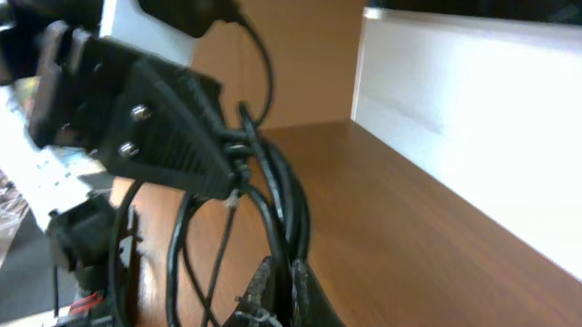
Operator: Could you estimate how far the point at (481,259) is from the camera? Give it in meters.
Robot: 0.574 meters
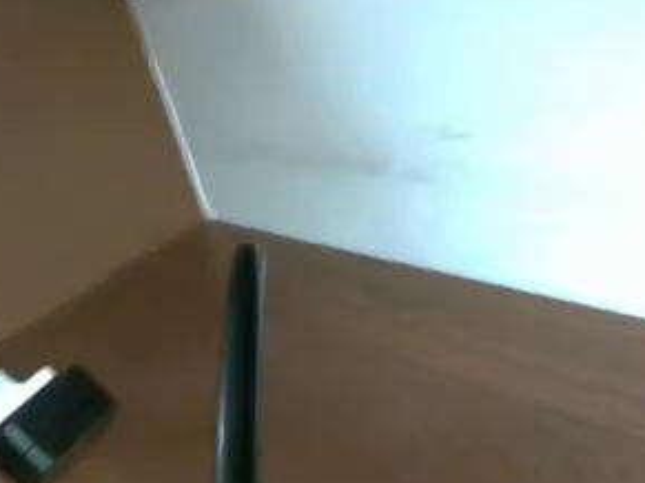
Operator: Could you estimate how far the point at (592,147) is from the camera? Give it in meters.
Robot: 0.671 meters
